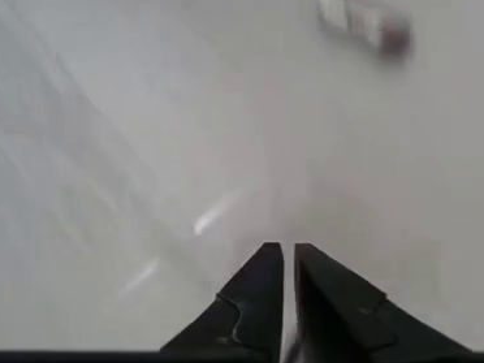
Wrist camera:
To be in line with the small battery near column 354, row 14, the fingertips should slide 44 millimeters right.
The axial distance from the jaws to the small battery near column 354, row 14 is 136 millimeters.
